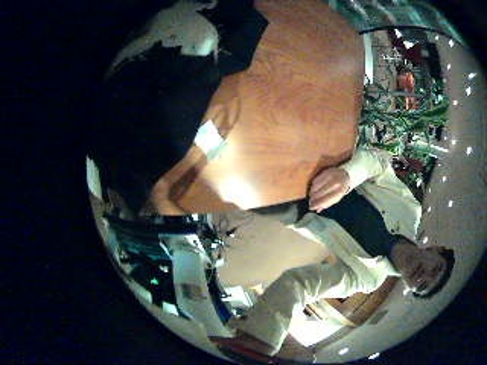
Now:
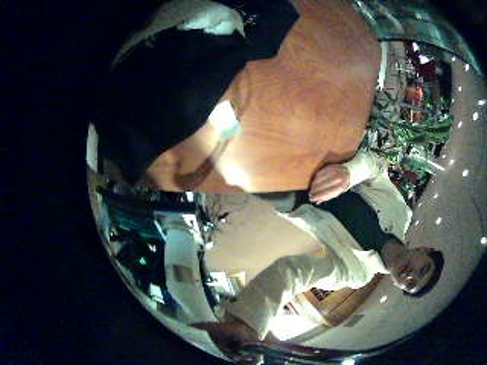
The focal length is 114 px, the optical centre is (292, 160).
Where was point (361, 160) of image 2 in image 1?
[360, 158]
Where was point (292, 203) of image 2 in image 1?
[295, 213]
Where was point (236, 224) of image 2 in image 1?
[247, 238]
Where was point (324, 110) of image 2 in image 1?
[311, 113]
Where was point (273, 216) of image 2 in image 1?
[281, 227]
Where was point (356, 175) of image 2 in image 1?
[357, 176]
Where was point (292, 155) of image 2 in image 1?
[285, 165]
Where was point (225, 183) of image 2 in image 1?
[220, 202]
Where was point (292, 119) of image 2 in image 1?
[279, 128]
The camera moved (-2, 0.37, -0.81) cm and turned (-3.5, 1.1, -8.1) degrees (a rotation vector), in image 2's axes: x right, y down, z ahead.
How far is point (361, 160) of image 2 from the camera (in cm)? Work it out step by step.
Same point in image 1: (360, 158)
Lens distortion: too large to triangulate
Depth by eye ≈ 36.7 cm
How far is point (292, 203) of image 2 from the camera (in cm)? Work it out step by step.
Same point in image 1: (295, 213)
Lens distortion: small
With the camera's turn undone = (295, 213) rotated by (3.5, -1.1, 8.1) degrees = (286, 205)
Shift in x = 286 - 292 = -6 px, too small to triangulate
Depth by eye ≈ 54.1 cm
